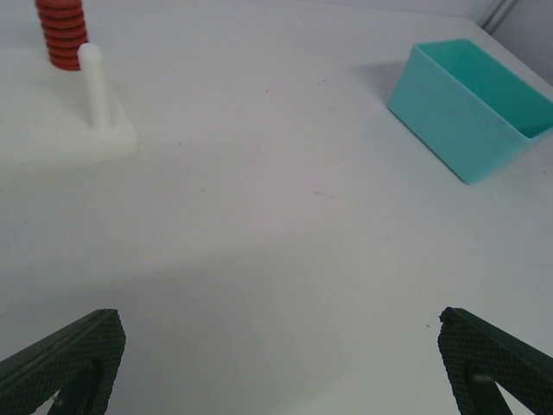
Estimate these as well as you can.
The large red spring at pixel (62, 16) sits twenty-six centimetres from the gripper's fingertips.
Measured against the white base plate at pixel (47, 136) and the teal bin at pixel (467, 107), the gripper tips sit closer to the white base plate.
